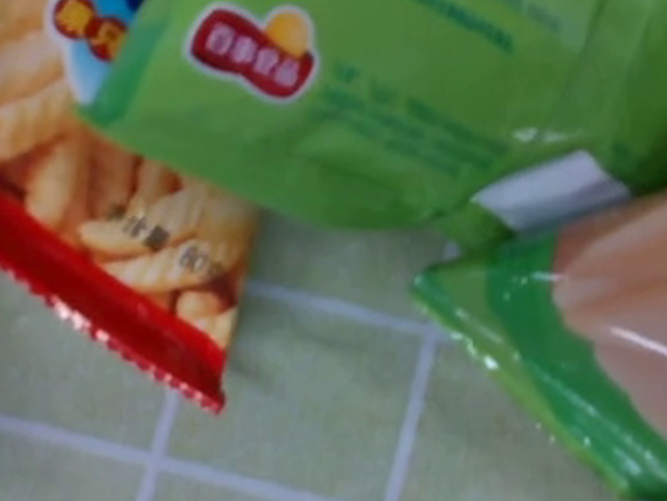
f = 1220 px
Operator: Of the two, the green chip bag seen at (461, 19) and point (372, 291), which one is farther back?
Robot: Of the green chip bag seen at (461, 19) and point (372, 291), the one sitting further away is point (372, 291).
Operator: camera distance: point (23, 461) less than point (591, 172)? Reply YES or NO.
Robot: NO.
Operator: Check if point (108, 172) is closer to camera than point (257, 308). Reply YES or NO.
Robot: YES.
